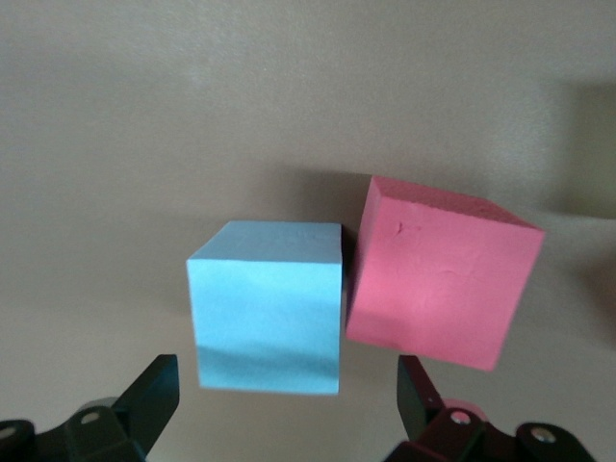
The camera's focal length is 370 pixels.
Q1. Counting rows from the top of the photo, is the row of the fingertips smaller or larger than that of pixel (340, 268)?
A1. larger

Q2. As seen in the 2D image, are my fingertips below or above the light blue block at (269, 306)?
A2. below

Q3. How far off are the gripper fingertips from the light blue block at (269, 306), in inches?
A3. approx. 1.5 in

